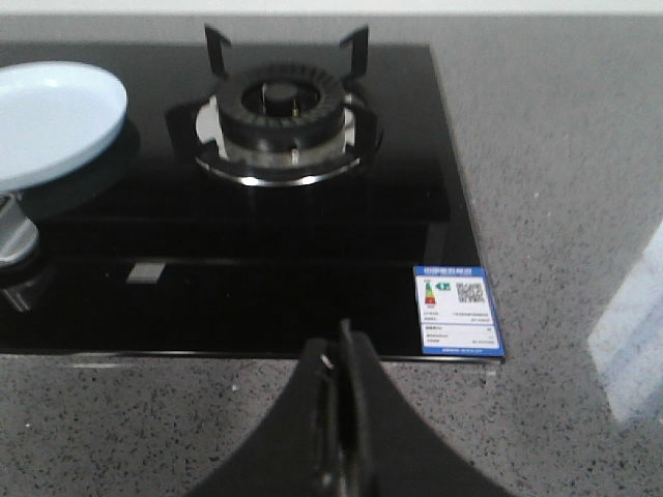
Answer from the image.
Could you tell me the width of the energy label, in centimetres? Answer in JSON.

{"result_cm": 4.7}

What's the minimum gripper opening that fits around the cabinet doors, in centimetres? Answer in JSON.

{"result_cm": null}

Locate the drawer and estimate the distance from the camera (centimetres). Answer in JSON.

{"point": null, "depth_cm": null}

